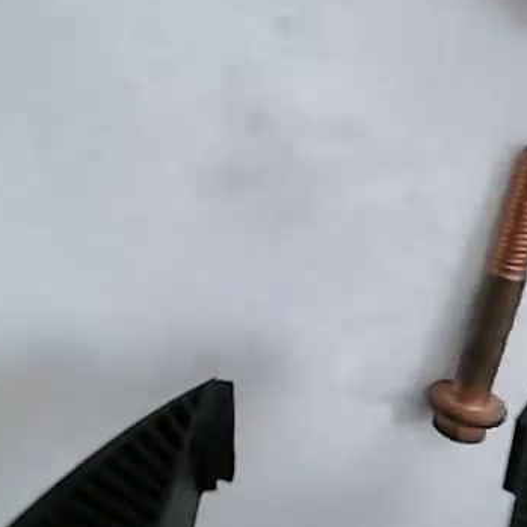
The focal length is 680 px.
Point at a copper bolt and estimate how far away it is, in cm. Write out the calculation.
Location: (496, 299)
Endpoints: (457, 442), (524, 147)
Apparent size = sqrt((524 - 457)^2 + (442 - 147)^2) = 303 px
Physical size ≈ 7.8 cm
Depth = focal length * physical size / apparent size = 680 * 7.8 / 303 = 17.5 cm
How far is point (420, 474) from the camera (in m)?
0.200
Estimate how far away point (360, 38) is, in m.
0.140
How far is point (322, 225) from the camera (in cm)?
15.9
